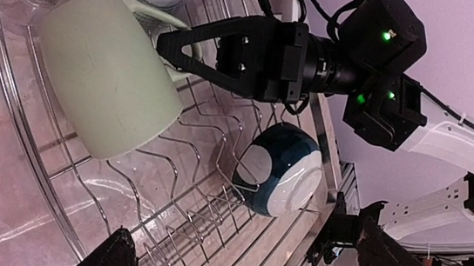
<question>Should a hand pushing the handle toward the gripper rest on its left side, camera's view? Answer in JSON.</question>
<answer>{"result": "yes"}</answer>
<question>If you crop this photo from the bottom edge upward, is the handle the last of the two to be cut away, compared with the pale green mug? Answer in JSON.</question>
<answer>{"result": "yes"}</answer>
